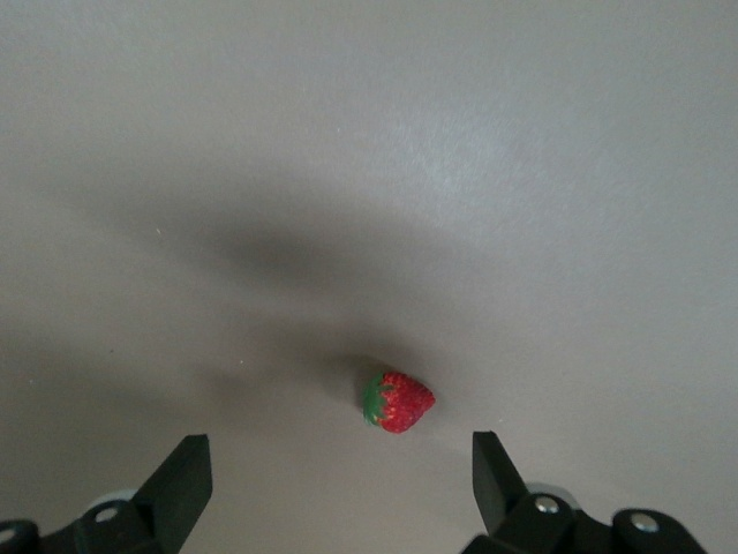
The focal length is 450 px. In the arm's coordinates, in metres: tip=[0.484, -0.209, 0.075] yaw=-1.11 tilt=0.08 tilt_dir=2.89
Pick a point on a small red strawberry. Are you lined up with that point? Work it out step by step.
Small red strawberry: pixel (396, 401)
Where the gripper would land: (358, 359)
Gap right in the image ≈ 0.021 m
Gap up in the image ≈ -0.015 m
Image right, in the arm's axes = (cos(yaw), sin(yaw)) = (cos(-1.11), sin(-1.11)) = (0.445, -0.896)
Image up, in the arm's axes = (-sin(yaw), cos(yaw)) = (0.896, 0.445)
Move = gap right × image right + gap up × image up = 0.021 × (0.445, -0.896) + (-0.015) × (0.896, 0.445) = (-0.004, -0.025) m
New position = tip + move = (0.484, -0.209) + (-0.004, -0.025) = (0.480, -0.234) m
Distance to move = √((-0.004)² + (-0.025)²) = 0.025 m
Lined up (within 0.02 m)? 0.025 ≥ 0.02, so no
